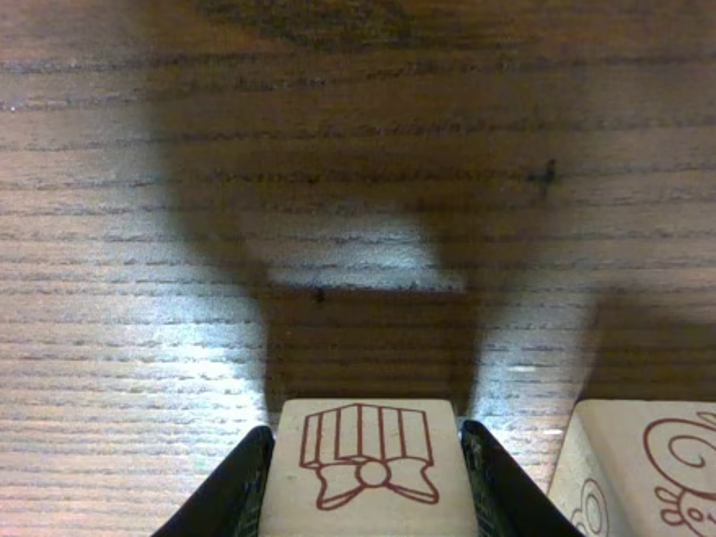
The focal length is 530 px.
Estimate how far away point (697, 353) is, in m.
0.090
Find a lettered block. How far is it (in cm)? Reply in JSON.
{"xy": [369, 508], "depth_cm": 7.5}
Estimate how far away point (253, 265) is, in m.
0.082
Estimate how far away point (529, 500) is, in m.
0.067
